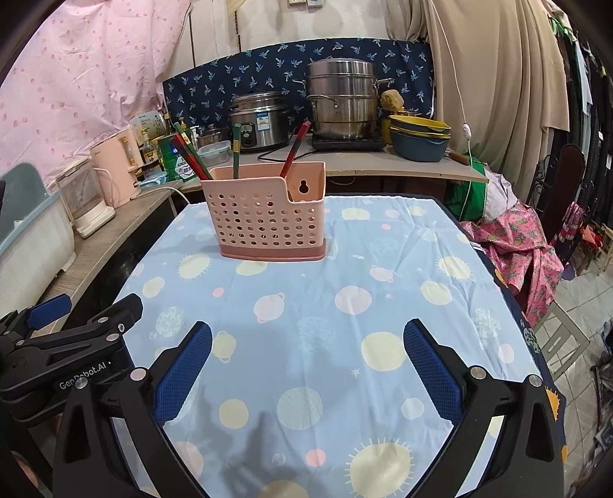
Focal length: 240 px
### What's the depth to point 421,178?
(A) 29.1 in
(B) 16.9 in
(A)

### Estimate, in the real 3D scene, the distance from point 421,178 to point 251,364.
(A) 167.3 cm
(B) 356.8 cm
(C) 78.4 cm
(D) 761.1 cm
(C)

